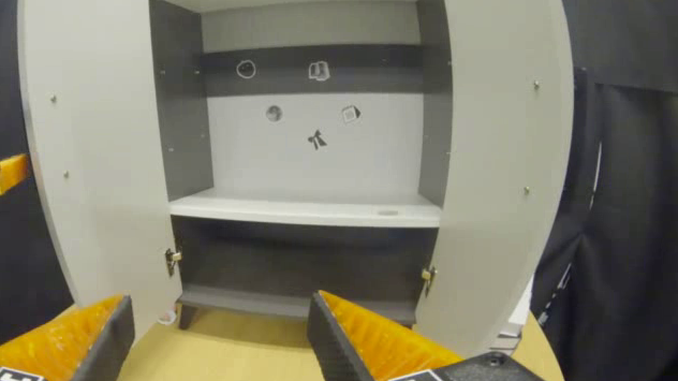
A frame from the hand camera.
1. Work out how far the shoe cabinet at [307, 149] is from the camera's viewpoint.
~830 millimetres
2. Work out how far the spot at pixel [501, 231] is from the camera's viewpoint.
~345 millimetres
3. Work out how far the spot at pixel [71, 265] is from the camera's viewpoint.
~324 millimetres
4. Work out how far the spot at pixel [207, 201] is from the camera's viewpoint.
~634 millimetres
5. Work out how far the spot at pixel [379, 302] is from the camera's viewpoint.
~701 millimetres
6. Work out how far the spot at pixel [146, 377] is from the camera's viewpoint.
~567 millimetres
